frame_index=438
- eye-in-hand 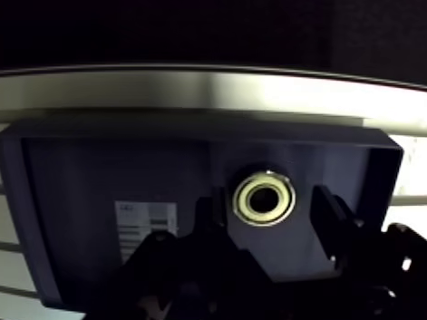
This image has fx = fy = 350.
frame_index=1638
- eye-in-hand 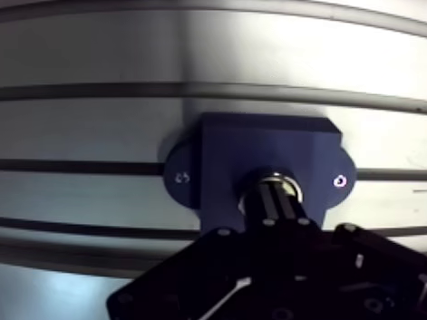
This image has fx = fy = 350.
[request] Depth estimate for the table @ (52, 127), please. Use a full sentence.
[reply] Measured from the camera, the table @ (52, 127) is 198 millimeters away.
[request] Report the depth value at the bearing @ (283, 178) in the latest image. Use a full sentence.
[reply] In camera coordinates, the bearing @ (283, 178) in the latest image has a depth of 180 millimeters.
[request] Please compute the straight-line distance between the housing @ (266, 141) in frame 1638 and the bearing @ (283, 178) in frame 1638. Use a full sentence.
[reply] The housing @ (266, 141) in frame 1638 and the bearing @ (283, 178) in frame 1638 sit about 22 millimeters from each other.
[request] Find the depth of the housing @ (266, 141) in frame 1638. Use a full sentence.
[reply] The range from the camera to the housing @ (266, 141) in frame 1638 is 181 millimeters.
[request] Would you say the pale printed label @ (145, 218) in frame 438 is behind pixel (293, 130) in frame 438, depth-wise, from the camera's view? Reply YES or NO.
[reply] YES
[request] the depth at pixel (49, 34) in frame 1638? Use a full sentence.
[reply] By my estimate, pixel (49, 34) in frame 1638 is 173 millimeters from the camera.
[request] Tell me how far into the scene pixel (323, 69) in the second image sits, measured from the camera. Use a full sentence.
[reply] The image puts pixel (323, 69) in the second image at a depth of 186 millimeters.
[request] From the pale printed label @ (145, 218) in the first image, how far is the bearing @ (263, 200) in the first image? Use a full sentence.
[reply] The distance of the pale printed label @ (145, 218) in the first image from the bearing @ (263, 200) in the first image is about 69 millimeters.
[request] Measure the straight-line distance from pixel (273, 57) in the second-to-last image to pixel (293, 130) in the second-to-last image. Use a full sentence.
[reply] The actual distance between pixel (273, 57) in the second-to-last image and pixel (293, 130) in the second-to-last image is close to 39 millimeters.
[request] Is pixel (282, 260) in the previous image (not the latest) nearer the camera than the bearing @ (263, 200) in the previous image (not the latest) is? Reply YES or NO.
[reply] NO
